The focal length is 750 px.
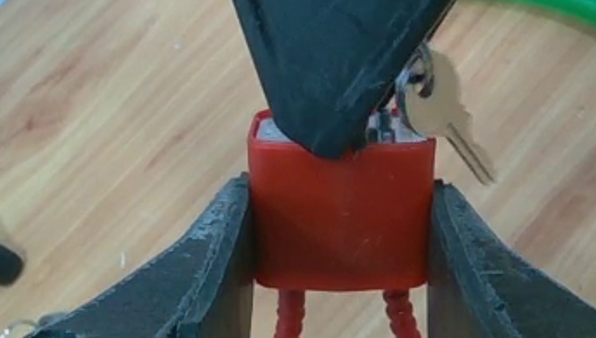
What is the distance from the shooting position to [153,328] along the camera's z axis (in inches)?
3.19

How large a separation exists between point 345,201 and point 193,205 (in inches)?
8.23

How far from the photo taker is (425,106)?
0.439ft

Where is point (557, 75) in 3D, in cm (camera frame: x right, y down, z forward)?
(9.6, -3.5, 27.0)

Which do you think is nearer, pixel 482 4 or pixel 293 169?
pixel 293 169

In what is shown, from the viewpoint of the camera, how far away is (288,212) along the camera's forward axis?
13.4cm

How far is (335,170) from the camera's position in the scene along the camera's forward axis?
0.427 ft

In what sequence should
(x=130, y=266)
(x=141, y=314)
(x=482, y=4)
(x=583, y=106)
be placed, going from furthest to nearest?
1. (x=130, y=266)
2. (x=482, y=4)
3. (x=583, y=106)
4. (x=141, y=314)

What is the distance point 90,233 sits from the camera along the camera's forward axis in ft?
1.18

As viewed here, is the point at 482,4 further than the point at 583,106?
Yes

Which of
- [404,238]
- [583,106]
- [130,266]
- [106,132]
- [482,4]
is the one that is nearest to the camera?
[404,238]

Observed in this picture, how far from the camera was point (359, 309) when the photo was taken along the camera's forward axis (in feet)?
0.87

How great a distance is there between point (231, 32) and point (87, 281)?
0.462 ft

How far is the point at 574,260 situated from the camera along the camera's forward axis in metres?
0.23

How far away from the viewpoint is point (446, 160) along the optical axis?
276mm

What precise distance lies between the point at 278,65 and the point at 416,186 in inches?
1.38

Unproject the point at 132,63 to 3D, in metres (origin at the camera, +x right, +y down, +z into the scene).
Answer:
(-0.091, -0.059, 0.420)

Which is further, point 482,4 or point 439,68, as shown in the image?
point 482,4

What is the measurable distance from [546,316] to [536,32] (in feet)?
0.73

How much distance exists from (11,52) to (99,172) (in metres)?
0.17

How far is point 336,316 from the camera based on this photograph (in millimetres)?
267

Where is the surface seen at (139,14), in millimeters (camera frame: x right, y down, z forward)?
(-93, -91, 443)
